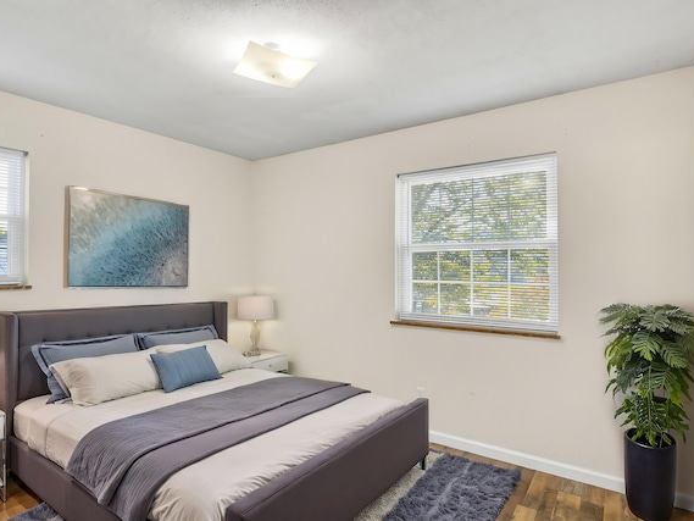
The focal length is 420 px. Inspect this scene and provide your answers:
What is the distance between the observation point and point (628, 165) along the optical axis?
8.78 ft

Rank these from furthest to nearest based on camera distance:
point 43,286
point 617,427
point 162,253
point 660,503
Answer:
point 162,253
point 43,286
point 617,427
point 660,503

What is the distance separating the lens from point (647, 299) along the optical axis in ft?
8.55

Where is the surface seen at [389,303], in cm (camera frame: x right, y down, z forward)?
(38, 38, 376)

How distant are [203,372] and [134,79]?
2.09 m

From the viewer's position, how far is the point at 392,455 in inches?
99.2

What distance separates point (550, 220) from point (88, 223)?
357 centimetres

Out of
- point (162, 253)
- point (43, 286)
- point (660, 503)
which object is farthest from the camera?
point (162, 253)

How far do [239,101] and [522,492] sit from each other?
3322mm

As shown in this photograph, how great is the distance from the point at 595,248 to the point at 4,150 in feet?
13.6

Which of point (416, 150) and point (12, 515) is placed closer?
point (12, 515)

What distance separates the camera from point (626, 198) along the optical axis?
2.68 metres

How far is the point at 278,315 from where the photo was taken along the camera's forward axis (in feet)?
15.0

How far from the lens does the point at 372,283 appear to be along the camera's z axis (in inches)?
153

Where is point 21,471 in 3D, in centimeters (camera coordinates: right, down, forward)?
(-206, 133, 273)

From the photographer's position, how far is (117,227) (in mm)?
3628

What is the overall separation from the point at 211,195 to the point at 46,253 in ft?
5.14

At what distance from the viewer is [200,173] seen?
430 centimetres

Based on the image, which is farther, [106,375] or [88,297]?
[88,297]

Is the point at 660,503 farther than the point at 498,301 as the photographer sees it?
No

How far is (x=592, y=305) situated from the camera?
2797mm

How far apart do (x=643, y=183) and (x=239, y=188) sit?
12.2ft

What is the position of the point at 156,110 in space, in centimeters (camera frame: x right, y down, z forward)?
(-148, -117, 332)
